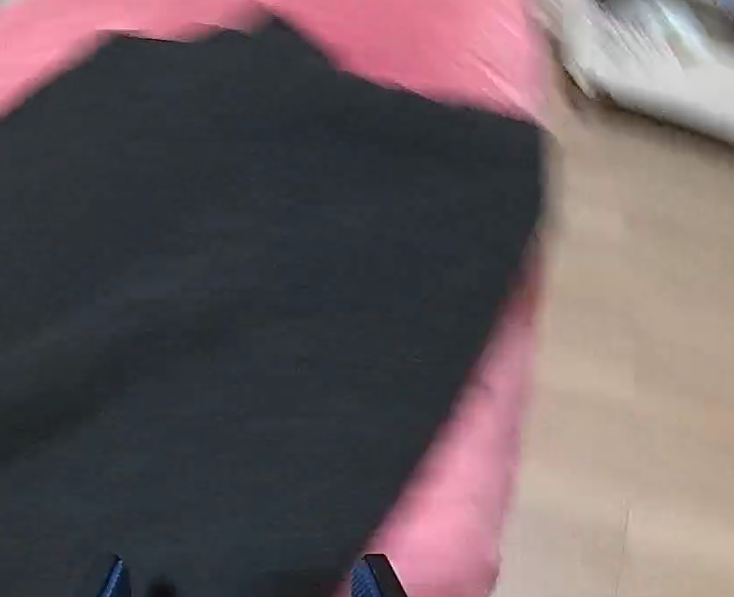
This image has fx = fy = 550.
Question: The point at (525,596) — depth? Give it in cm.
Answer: approx. 51.4 cm

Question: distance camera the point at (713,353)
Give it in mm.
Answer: approx. 744 mm

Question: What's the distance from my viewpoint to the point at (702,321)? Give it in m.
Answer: approx. 0.784 m

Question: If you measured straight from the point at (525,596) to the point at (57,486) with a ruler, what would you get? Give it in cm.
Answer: approx. 54.1 cm

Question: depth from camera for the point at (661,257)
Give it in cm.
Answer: approx. 87.3 cm

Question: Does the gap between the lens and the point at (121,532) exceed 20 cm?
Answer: no

